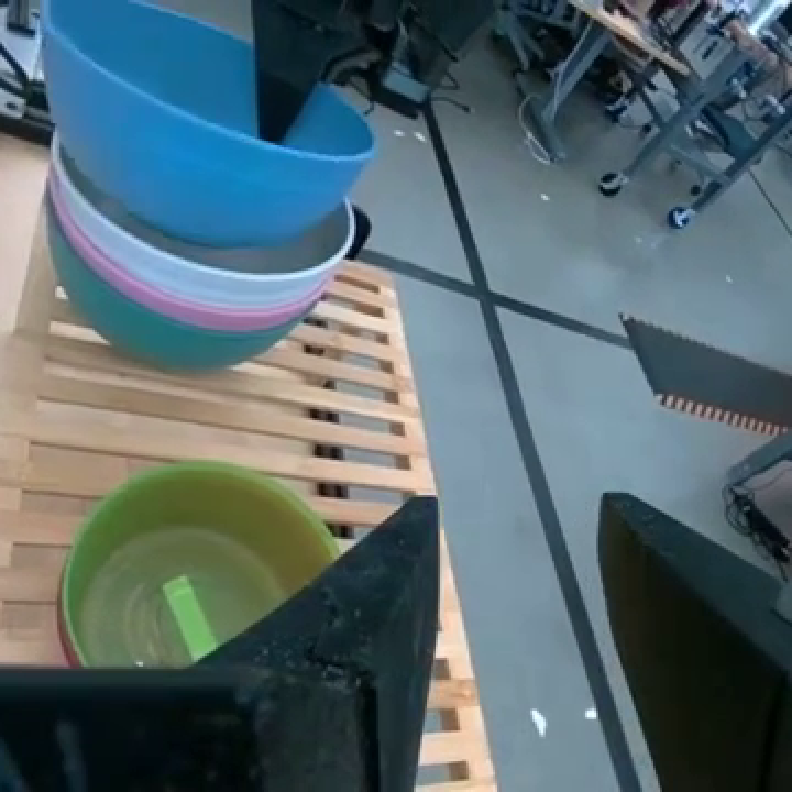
What is the depth value of the white bowl @ (247, 276) in m? Round it.
Answer:
0.32 metres
Need the left-right offset of the pink bowl @ (236, 320) wrt the fingertips. I need it in m. Round it.
Answer:
Left: 0.11 metres
how much further forward from fingertips to the pink bowl @ (236, 320)
I need it in m. Round it.
Answer:
0.24 metres
camera to the teal bowl @ (172, 344) distance pls
I need it in m. Round it.
Answer:
0.35 metres
To get my fingers lined up with the teal bowl @ (172, 344), which way and how far do I move sideways in m? Round it.
Answer:
Left: 0.15 metres
Is the closest approach of the TCP's axis to the white bowl @ (247, 276) within 0.05 metres?
Answer:
No
